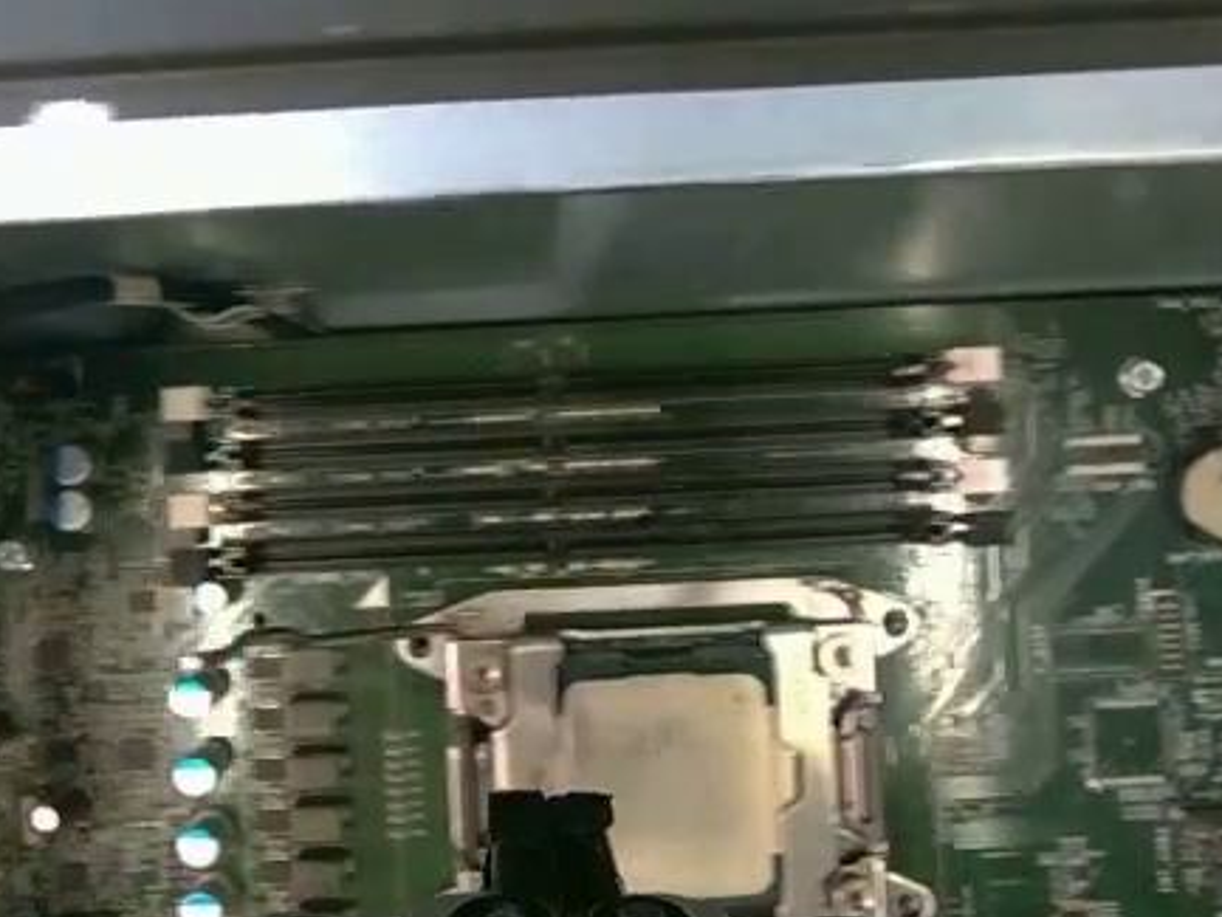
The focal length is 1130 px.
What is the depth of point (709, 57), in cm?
7.7
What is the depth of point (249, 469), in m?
0.22
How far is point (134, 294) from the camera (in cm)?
18.3
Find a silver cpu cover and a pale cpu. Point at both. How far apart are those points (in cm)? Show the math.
Silver cpu cover: at (472, 712), depth ≈ 22.0 cm
Pale cpu: at (698, 760), depth ≈ 21.4 cm
Difference in the image plane ≈ 4.4 cm
Depth difference = 22.0 - 21.4 = 0.6 cm
Straight-line distance = √(difference in the image plane² + depth difference²) = √(4.4² + 0.6²) = 4.4 cm
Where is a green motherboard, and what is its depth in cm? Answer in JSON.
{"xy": [1116, 706], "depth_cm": 22.0}
